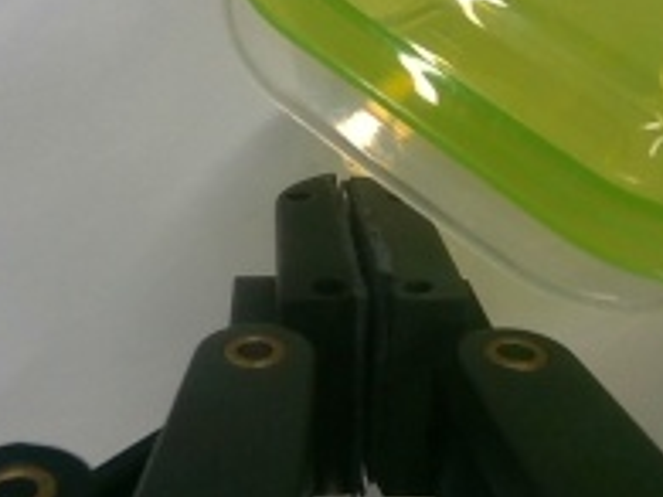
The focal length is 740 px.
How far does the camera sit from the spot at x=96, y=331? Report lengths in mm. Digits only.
125

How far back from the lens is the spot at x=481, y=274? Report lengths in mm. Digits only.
126

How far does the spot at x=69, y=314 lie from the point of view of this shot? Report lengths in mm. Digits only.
126

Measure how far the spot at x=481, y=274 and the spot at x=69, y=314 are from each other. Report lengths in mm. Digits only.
71

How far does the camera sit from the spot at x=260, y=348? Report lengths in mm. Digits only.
82

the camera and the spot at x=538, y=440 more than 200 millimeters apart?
No

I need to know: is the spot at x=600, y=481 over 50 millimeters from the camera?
Yes

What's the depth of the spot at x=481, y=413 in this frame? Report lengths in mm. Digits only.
72

